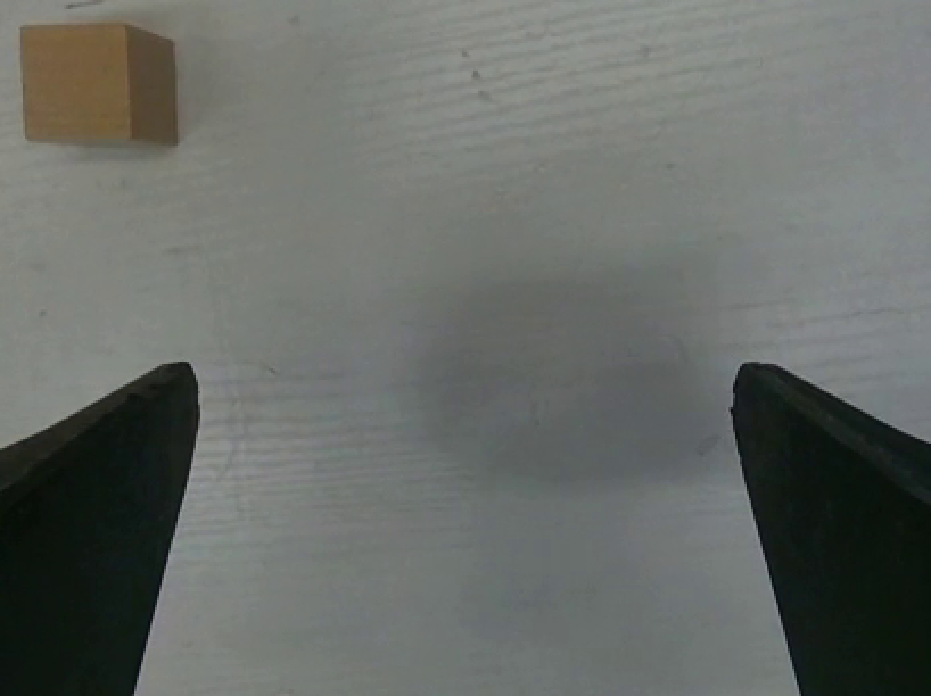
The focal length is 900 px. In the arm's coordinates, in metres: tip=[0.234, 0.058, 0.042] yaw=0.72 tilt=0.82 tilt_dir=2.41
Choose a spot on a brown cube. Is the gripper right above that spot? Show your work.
Brown cube: pixel (96, 83)
Going straight down, the gripper lands at: (502, 323)
Gap right in the image ≈ -0.084 m
Gap up in the image ≈ 0.053 m
Image right, in the arm's axes = (cos(yaw), sin(yaw)) = (cos(0.72), sin(0.72)) = (0.752, 0.659)
Image up, in the arm's axes = (-sin(yaw), cos(yaw)) = (-0.659, 0.752)
Move = gap right × image right + gap up × image up = -0.084 × (0.752, 0.659) + 0.053 × (-0.659, 0.752) = (-0.098, -0.016) m
Goal = tip + move = (0.234, 0.058) + (-0.098, -0.016) = (0.136, 0.042) m
Distance to move = √((-0.098)² + (-0.016)²) = 0.099 m
Lined up (within 0.02 m)? 0.099 ≥ 0.02, so no
